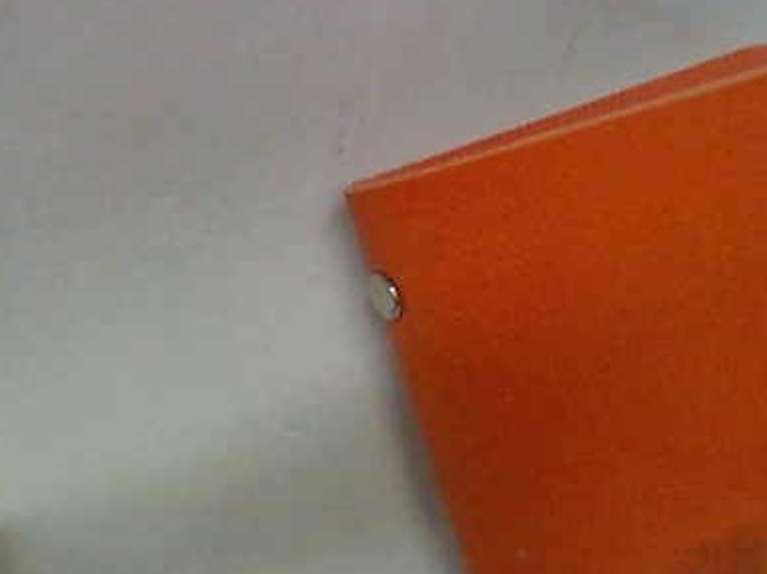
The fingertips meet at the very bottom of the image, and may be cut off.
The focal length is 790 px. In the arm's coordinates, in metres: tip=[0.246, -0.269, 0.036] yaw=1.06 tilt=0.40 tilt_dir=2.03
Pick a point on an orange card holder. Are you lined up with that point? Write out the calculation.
Orange card holder: pixel (684, 291)
Going straight down, the gripper lands at: (338, 506)
Gap right in the picture ~ 0.042 m
Gap up in the picture ~ 0.032 m
Picture right, in the arm's axes = (cos(yaw), sin(yaw)) = (cos(1.06), sin(1.06)) = (0.489, 0.872)
Picture up, in the arm's axes = (-sin(yaw), cos(yaw)) = (-0.872, 0.489)
Move = gap right * picture right + gap up * picture up = 0.042 * (0.489, 0.872) + 0.032 * (-0.872, 0.489) = (-0.007, 0.052) m
New position = tip + move = (0.246, -0.269) + (-0.007, 0.052) = (0.239, -0.217) m
Distance to move = sqrt((-0.007)**2 + 0.052**2) = 0.052 m
Lined up (within 0.02 m)? 0.052 >= 0.02, so no
